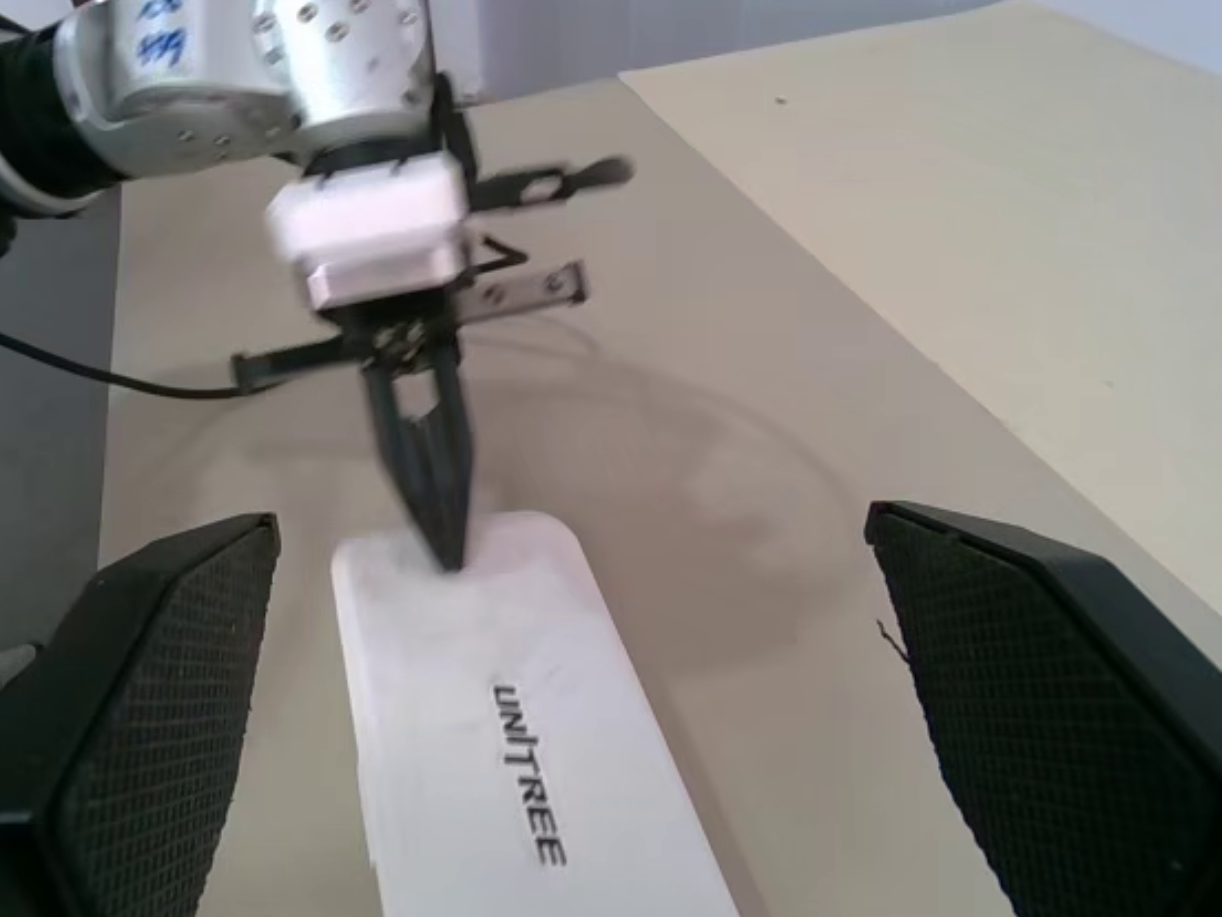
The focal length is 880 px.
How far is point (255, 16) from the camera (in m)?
0.276
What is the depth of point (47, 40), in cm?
30.1
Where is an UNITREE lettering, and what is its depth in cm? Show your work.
Location: (521, 745)
Edges: (505, 685), (548, 864)
Size in the image = √((548 - 505)² + (864 - 685)²) = 184 px
True size ≈ 6.0 cm
Depth = focal length × true size / size in the image = 880 × 6.0 / 184 = 28.7 cm
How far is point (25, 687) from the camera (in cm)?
6.3
